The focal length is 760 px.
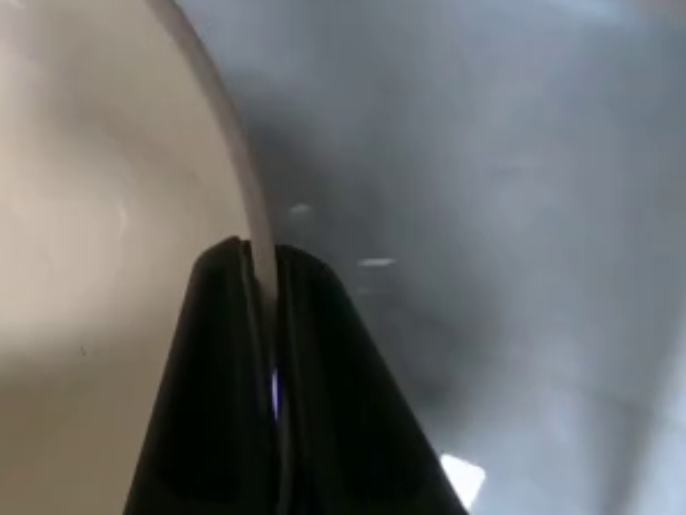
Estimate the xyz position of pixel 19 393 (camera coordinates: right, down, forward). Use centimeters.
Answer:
(-7.5, 3.2, 16.5)

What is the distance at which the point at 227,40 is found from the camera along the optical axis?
0.590 meters

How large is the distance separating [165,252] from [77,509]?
0.058 metres

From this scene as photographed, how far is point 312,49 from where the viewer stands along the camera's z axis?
0.588m

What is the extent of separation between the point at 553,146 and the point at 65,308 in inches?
19.40

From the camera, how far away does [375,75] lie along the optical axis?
1.935 ft

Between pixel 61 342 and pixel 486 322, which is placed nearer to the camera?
pixel 61 342

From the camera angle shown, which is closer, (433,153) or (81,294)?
(81,294)

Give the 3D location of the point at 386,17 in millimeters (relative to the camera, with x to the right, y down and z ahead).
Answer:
(30, -177, 580)

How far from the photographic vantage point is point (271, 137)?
60.7 cm

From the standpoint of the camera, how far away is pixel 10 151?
0.156 metres

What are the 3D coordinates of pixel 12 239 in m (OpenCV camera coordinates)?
(-0.074, -0.004, 0.161)

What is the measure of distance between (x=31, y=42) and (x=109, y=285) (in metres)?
0.053

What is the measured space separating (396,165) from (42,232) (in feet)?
1.514

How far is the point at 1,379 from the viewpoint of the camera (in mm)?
165

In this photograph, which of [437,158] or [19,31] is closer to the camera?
[19,31]

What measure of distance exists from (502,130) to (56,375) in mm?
483

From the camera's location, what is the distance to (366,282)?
63.2cm

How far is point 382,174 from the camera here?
607mm

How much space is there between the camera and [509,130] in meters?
0.596

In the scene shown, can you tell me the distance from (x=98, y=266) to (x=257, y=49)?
45.9 centimetres
